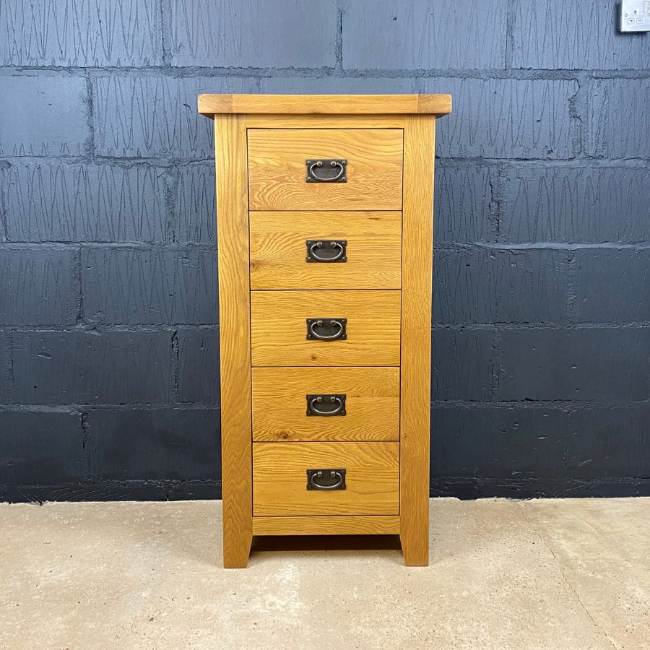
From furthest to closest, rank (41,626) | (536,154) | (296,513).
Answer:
(536,154), (296,513), (41,626)

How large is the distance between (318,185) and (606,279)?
1146 mm

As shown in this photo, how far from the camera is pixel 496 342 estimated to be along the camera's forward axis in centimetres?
229

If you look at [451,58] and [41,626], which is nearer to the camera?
[41,626]

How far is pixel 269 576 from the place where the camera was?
181 cm

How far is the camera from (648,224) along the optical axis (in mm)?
2254

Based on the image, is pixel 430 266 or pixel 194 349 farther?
pixel 194 349

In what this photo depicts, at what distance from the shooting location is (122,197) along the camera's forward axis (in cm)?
220

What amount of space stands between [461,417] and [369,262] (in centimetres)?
82

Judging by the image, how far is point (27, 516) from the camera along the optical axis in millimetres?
2189

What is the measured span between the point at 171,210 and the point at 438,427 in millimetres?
1189

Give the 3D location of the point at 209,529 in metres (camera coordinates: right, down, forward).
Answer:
(-0.37, 0.65, 2.10)

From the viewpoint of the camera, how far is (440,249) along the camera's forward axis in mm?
2236

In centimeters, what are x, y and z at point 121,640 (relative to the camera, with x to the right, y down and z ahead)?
(-47, 73, 152)

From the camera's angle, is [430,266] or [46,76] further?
[46,76]

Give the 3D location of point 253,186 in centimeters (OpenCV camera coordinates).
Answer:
(-19, -37, 173)

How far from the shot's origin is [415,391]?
183 cm

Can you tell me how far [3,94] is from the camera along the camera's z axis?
2.16 m

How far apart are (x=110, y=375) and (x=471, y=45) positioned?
1.65 meters

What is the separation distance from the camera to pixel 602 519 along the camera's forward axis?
2.17 metres

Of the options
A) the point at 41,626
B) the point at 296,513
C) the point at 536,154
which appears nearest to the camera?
the point at 41,626

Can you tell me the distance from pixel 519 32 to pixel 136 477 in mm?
1994

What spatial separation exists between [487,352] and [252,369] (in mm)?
908
